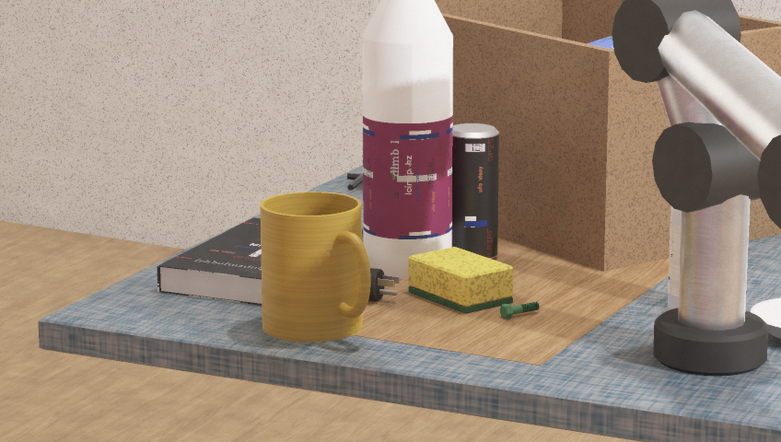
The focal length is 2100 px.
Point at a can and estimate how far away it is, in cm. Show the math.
Position in the image: (475, 188)
Endpoints: (452, 191), (497, 191)
Size in the image = 497 - 452 = 45 px
Actual size ≈ 4.5 cm
Depth = focal length × actual size / size in the image = 2100 × 4.5 / 45 = 210.0 cm
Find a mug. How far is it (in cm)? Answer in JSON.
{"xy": [313, 266], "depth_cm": 184.3}
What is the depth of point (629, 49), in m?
1.780
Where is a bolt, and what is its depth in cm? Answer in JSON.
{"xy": [518, 309], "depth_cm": 192.8}
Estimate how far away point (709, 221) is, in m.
1.754
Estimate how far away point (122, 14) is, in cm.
518.8
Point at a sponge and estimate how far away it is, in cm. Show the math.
Position in the image: (460, 279)
Endpoints: (408, 263), (512, 297)
Size in the image = √((512 - 408)² + (297 - 263)²) = 109 px
Actual size ≈ 10.6 cm
Depth = focal length × actual size / size in the image = 2100 × 10.6 / 109 = 204.2 cm
